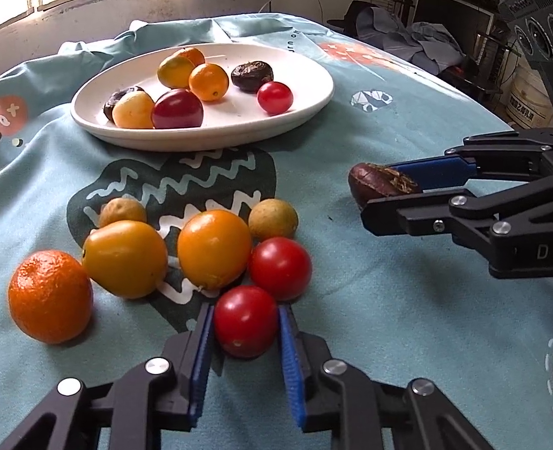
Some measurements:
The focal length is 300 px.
**I want to know how far the spot at pixel <72, 385> is from the camera.
(A) 0.217m
(B) 0.056m
(C) 0.110m
(D) 0.028m**
(B)

**How far is the spot at pixel <94, 435> from where the picture was taken?
(A) 0.051m
(B) 0.097m**
(A)

**Of the two, the spot at pixel <165, 209> and the spot at pixel <141, 73>, which is closest to the camera?
(A) the spot at pixel <165, 209>
(B) the spot at pixel <141, 73>**
(A)

**Tell me the distance from the viewpoint to the spot at pixel <14, 316>.
(A) 0.087m
(B) 0.379m
(C) 0.232m
(D) 0.142m**
(A)

**Give me the depth of the spot at pixel <265, 343>.
(A) 0.188m
(B) 0.064m
(C) 0.109m
(D) 0.323m**
(C)

**Give me the range from the camera to the spot at pixel <245, 188>.
(A) 0.071m
(B) 0.188m
(C) 0.116m
(D) 0.306m**
(B)

